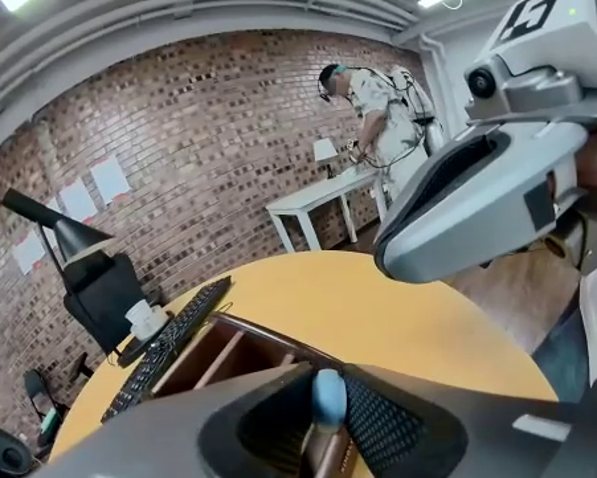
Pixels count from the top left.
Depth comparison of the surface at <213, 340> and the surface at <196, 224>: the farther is the surface at <196, 224>.
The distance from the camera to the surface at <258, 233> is 1.73 m.
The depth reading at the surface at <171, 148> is 1.33 m.
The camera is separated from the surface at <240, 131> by 1.55 m.
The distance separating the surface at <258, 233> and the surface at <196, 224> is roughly 0.51 m.
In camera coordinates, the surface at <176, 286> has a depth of 1.45 m.
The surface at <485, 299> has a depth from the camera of 0.85 m.
